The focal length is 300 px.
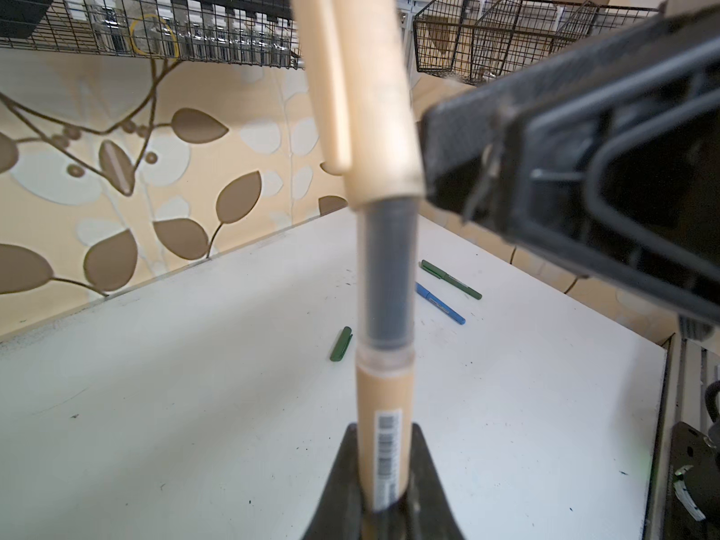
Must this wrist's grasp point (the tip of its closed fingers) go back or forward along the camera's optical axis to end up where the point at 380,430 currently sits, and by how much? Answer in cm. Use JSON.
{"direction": "back", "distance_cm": 3.6}

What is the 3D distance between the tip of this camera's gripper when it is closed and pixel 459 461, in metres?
0.320

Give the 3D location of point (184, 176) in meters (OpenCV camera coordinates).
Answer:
(-0.291, -0.147, 0.532)

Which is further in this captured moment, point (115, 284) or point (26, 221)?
point (115, 284)

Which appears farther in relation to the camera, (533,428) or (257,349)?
(257,349)

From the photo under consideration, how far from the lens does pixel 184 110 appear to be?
48.8 centimetres

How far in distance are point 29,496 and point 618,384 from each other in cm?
72.6

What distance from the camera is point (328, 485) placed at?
2.74 inches

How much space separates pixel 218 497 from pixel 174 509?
3.9 cm

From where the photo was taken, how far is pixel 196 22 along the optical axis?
31.8cm

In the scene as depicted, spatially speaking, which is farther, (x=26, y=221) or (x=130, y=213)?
(x=130, y=213)

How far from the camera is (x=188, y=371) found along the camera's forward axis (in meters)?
0.422

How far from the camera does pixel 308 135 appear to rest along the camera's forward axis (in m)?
0.657

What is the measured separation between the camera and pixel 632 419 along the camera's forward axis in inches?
15.45

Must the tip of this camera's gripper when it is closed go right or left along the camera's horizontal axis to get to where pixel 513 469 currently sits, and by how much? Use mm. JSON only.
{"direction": "right", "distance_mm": 175}

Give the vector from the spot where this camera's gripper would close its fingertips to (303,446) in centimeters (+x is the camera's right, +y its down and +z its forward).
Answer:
(-7.1, 14.0, 26.2)

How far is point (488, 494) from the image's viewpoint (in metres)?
0.323

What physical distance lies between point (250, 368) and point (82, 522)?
19.0 centimetres

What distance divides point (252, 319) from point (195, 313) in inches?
3.49

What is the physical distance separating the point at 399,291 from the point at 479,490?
381 mm

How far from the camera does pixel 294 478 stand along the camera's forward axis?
332mm

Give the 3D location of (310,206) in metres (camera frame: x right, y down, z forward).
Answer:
(-0.118, -0.145, 0.750)

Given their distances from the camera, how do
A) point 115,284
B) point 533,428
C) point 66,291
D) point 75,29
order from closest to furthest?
point 75,29, point 533,428, point 66,291, point 115,284

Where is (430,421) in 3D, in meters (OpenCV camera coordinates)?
(0.092, 0.182, 0.381)

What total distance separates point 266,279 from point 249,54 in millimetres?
326

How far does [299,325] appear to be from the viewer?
1.609 ft

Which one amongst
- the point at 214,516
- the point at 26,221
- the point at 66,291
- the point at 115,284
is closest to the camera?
the point at 214,516
